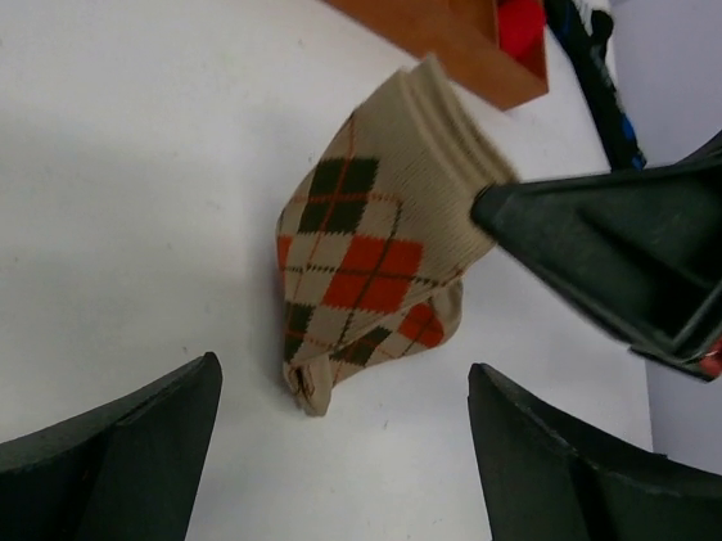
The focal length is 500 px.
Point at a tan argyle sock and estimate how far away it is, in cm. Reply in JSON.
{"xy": [378, 237], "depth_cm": 19.2}
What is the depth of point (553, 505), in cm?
8.4
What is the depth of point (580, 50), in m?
0.624
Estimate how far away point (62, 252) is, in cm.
21.3
